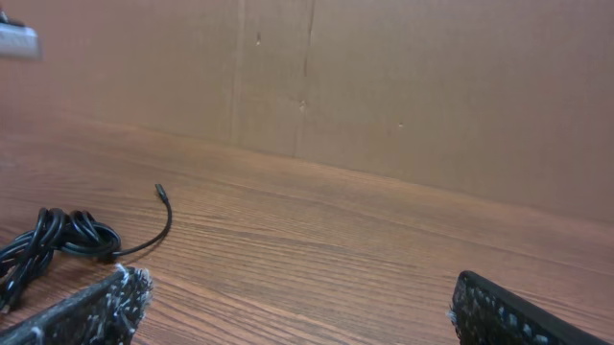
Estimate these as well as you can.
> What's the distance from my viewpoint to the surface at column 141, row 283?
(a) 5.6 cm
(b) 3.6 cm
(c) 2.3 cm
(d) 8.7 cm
(d)
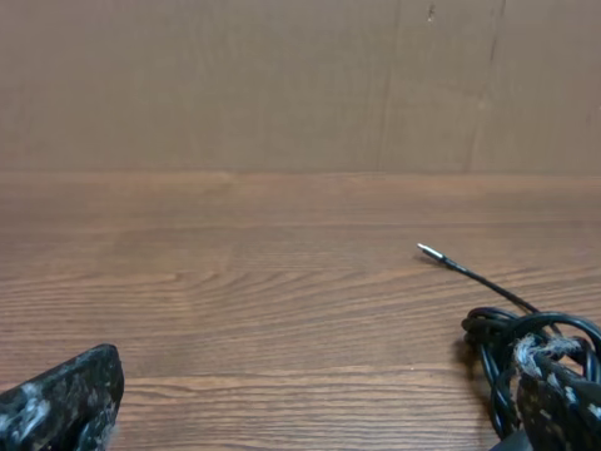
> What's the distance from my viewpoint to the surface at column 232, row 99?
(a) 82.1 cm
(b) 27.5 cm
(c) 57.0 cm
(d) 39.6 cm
(c)
